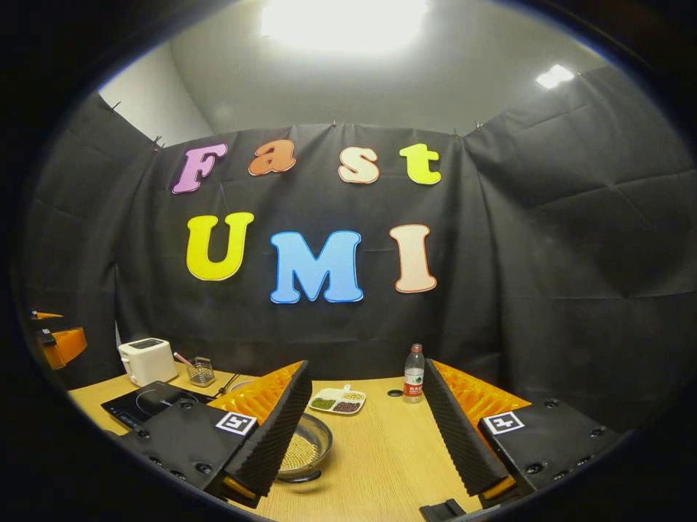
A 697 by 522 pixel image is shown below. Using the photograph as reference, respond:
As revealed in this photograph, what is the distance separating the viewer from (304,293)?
0.88 meters

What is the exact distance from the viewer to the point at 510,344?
2.049 ft

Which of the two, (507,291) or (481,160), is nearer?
(507,291)

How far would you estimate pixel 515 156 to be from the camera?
0.67 metres

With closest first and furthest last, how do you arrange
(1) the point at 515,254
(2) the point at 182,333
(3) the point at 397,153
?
(1) the point at 515,254 → (2) the point at 182,333 → (3) the point at 397,153

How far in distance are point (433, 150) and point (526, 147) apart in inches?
20.84

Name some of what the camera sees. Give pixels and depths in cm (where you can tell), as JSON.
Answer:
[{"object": "dish", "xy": [337, 401], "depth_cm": 59.6}, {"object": "table", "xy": [395, 465]}, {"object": "toaster", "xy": [148, 362]}, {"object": "cooktop", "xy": [145, 402]}, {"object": "pot", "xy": [308, 454]}]

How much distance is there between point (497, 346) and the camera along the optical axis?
73.7cm

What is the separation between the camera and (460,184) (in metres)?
0.97

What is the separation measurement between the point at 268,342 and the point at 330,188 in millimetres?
772

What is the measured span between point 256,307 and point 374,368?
0.54m

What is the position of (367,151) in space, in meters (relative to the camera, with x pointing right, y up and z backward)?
(0.085, 0.620, -1.036)

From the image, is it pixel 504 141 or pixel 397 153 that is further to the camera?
pixel 397 153

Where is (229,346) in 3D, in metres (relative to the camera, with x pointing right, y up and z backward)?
(-0.509, -0.397, -0.826)

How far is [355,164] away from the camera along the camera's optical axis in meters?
1.01

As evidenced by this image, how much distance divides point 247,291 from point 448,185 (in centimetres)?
104.1

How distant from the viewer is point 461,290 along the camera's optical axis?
2.826ft

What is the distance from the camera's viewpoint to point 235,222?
3.017 feet
